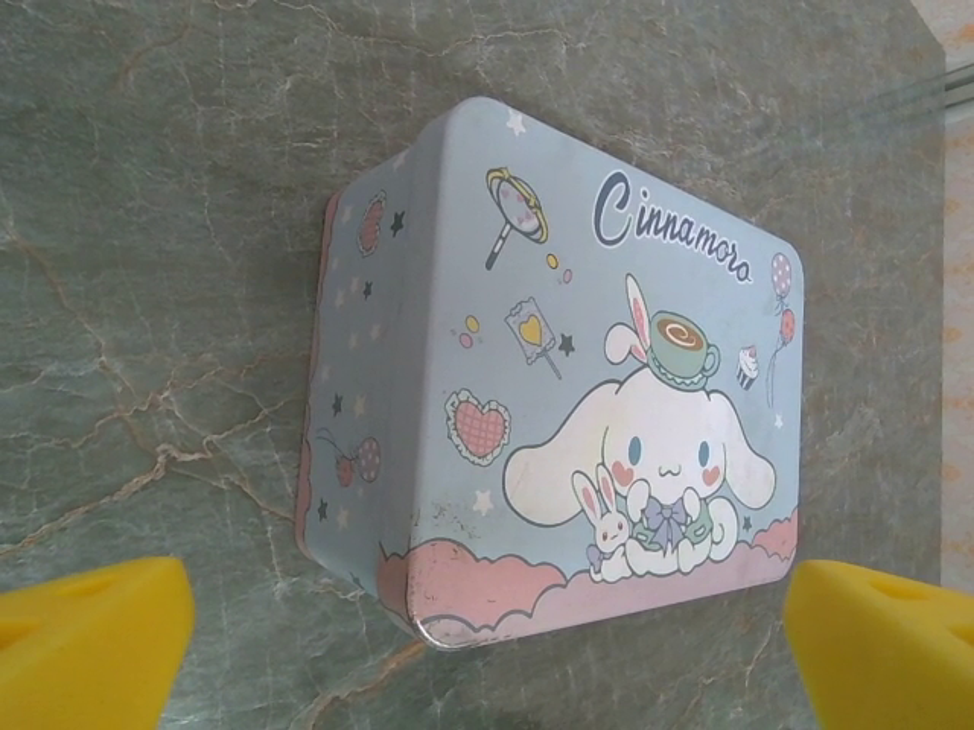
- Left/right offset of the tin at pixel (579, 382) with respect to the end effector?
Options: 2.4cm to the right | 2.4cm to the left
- 2.4cm to the right
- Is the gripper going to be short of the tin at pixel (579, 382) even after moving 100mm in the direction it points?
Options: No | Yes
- No
